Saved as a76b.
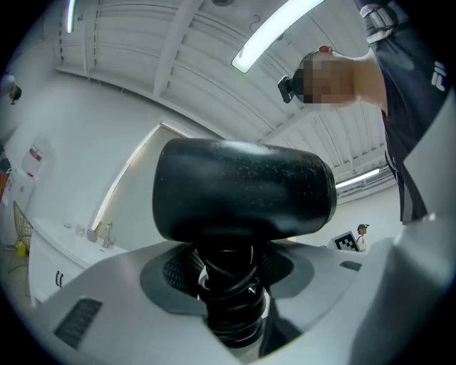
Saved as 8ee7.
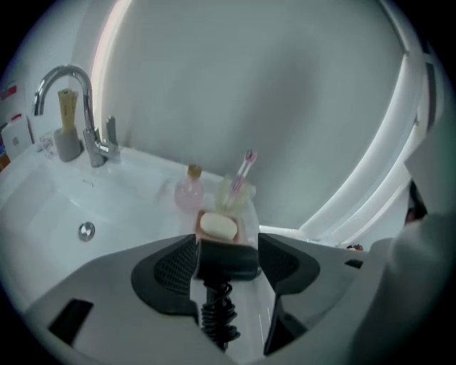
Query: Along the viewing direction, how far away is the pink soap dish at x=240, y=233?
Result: I'd estimate 0.27 m.
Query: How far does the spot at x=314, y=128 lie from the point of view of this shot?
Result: The camera is 0.38 m from the spot at x=314, y=128.
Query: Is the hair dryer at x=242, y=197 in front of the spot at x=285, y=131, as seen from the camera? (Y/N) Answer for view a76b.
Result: Y.
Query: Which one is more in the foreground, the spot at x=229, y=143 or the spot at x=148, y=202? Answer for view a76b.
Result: The spot at x=229, y=143.
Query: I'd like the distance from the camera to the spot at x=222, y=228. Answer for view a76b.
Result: It's about 0.07 m away.
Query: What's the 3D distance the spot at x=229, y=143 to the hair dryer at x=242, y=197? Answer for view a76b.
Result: roughly 0.04 m
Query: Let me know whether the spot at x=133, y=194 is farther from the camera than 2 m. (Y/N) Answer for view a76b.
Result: N.
